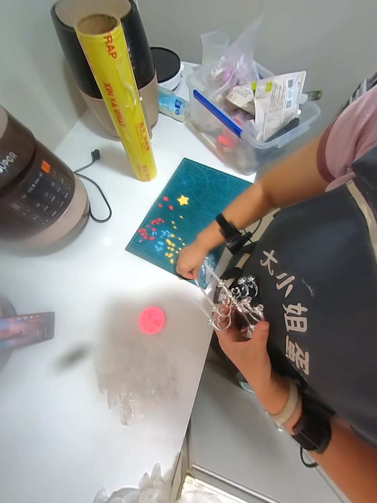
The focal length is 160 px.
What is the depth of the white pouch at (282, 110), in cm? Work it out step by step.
Edges: (278, 75), (265, 142)
Physical size: about 21.8 cm
Size in the image = sqrt((278 - 265)^2 + (142 - 75)^2) = 68 px
Distance = focal length * physical size / size in the image = 160 * 21.8 / 68 = 51.3 cm
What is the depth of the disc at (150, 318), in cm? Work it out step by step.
Edges: (152, 306), (152, 334)
Physical size: about 8.3 cm
Size in the image = 334 - 306 = 28 px
Distance = focal length * physical size / size in the image = 160 * 8.3 / 28 = 47.4 cm
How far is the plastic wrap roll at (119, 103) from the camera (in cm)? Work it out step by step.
Edges: (93, 14), (149, 181)
Physical size: about 52.5 cm
Size in the image = sqrt((149 - 93)^2 + (181 - 14)^2) = 176 px
Distance = focal length * physical size / size in the image = 160 * 52.5 / 176 = 47.7 cm
